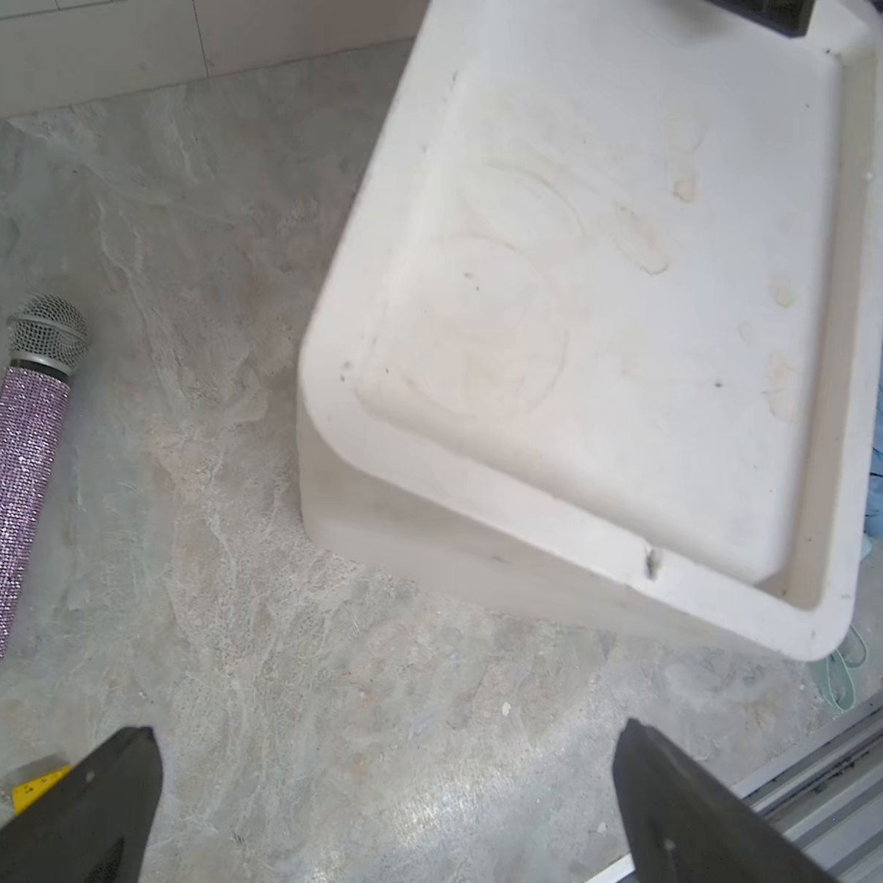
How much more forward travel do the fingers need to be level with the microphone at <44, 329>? 27.4 centimetres
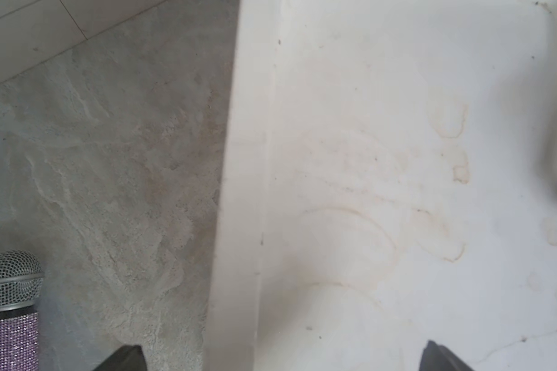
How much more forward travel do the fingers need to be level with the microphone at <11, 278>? 14.8 centimetres
